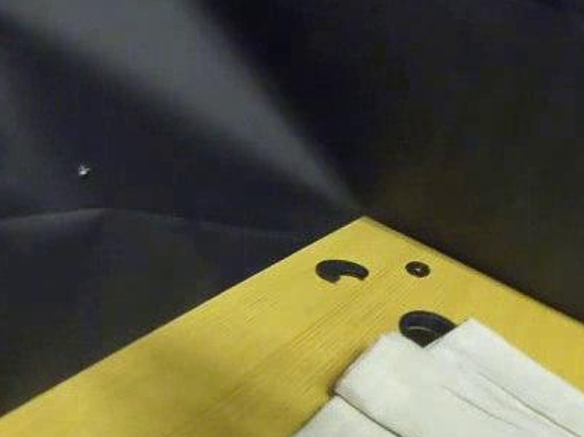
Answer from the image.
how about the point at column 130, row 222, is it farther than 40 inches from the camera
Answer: no
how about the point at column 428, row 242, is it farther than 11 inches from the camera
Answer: yes
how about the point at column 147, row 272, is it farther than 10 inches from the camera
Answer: yes
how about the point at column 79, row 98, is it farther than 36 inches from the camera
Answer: no
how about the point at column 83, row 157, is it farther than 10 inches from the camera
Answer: yes
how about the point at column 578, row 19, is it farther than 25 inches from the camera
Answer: no
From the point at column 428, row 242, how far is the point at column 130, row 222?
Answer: 12.9 inches
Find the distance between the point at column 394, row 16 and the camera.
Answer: 13.7 inches
